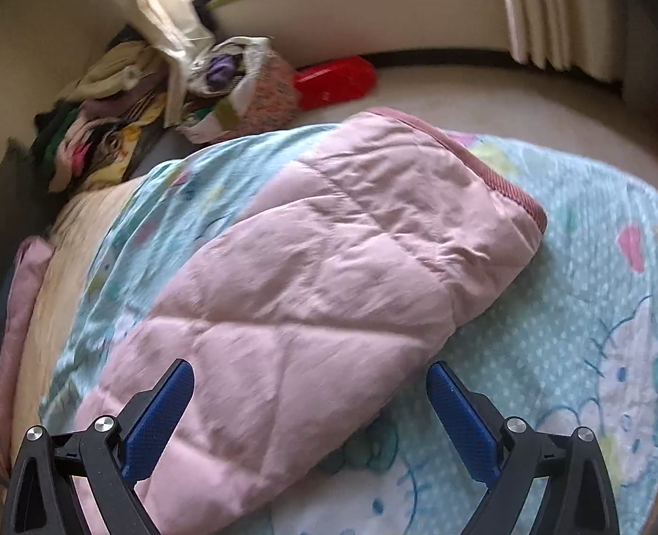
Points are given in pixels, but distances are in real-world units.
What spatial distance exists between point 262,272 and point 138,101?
1.471 metres

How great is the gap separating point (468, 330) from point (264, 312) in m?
0.096

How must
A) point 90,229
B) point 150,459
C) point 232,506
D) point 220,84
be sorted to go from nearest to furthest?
point 150,459, point 232,506, point 90,229, point 220,84

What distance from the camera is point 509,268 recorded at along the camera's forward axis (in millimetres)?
108

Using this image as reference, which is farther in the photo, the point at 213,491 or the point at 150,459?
the point at 213,491

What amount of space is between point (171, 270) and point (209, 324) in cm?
10.8

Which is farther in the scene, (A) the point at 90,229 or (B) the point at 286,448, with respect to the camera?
(A) the point at 90,229

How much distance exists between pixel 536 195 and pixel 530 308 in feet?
0.214

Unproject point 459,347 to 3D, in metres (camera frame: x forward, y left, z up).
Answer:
(0.120, -0.061, -0.036)

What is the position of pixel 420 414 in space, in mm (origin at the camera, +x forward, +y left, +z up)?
(108, -41, -62)

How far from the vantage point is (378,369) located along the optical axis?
10.1 cm

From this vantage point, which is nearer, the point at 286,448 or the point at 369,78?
the point at 286,448

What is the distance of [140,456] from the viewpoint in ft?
0.183

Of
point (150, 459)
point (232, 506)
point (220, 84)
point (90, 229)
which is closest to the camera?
point (150, 459)

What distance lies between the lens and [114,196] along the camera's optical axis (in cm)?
46.9

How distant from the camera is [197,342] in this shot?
141 mm

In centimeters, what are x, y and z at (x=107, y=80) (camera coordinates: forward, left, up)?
(81.7, 99.7, 89.6)

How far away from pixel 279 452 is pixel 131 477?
0.066 meters

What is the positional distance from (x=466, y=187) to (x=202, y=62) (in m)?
1.398

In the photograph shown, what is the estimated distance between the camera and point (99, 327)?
0.241 m

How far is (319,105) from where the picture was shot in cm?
109.1

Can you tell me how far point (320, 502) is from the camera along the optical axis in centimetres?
9.7

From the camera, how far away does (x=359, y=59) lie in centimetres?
99.5
